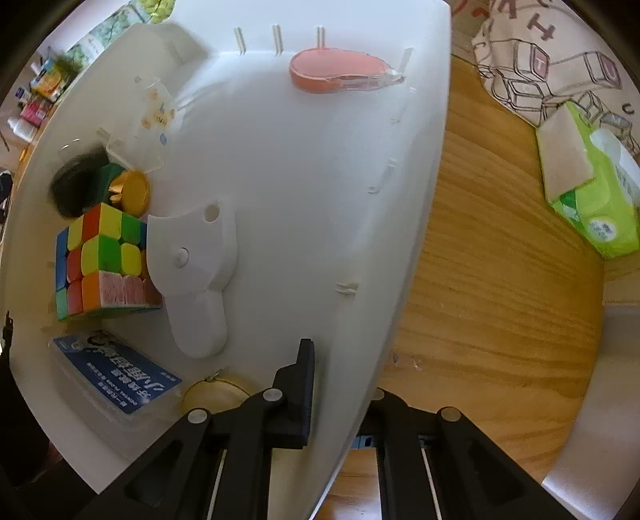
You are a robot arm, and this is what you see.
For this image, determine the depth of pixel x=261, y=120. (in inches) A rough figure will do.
7
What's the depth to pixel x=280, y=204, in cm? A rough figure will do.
16
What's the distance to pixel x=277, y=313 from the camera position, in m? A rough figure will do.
0.15
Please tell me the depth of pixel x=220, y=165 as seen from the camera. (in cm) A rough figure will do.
16
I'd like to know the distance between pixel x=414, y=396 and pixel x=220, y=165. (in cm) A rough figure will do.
22
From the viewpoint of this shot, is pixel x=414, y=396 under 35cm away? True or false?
true
